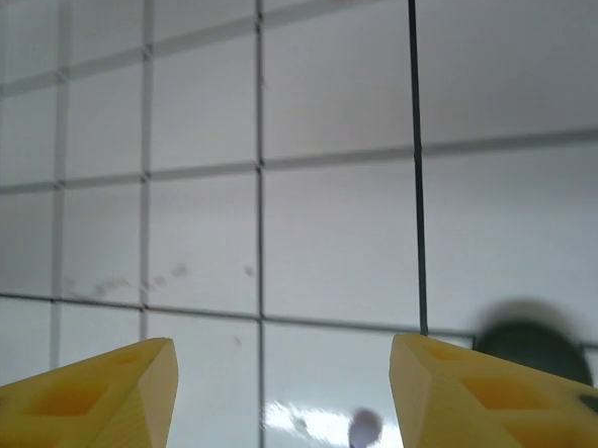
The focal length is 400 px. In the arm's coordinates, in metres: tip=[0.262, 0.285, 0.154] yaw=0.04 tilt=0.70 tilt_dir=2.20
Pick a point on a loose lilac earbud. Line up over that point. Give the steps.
Loose lilac earbud: at (363, 430)
Spot straight below the gripper: (394, 292)
Error right in the image ≈ -0.021 m
Error up in the image ≈ -0.079 m
Image right, in the arm's axes = (cos(yaw), sin(yaw)) = (cos(0.04), sin(0.04)) = (0.999, 0.040)
Image up, in the arm's axes = (-sin(yaw), cos(yaw)) = (-0.040, 0.999)
Move = error right × image right + error up × image up = -0.021 × (0.999, 0.040) + (-0.079) × (-0.040, 0.999) = (-0.018, -0.080) m
New position = tip + move = (0.262, 0.285) + (-0.018, -0.080) = (0.244, 0.205) m
Length of the move = √((-0.018)² + (-0.080)²) = 0.082 m
Lined up before moving (within 0.02 m)? 0.082 ≥ 0.02, so no
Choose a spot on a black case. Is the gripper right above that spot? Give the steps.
Black case: at (527, 342)
Spot straight below the gripper: (394, 292)
Error right in the image ≈ 0.062 m
Error up in the image ≈ -0.022 m
Image right, in the arm's axes = (cos(yaw), sin(yaw)) = (cos(0.04), sin(0.04)) = (0.999, 0.040)
Image up, in the arm's axes = (-sin(yaw), cos(yaw)) = (-0.040, 0.999)
Move = error right × image right + error up × image up = 0.062 × (0.999, 0.040) + (-0.022) × (-0.040, 0.999) = (0.063, -0.019) m
New position = tip + move = (0.262, 0.285) + (0.063, -0.019) = (0.325, 0.266) m
Length of the move = √(0.063² + (-0.019)²) = 0.066 m
Lined up (within 0.02 m)? 0.066 ≥ 0.02, so no
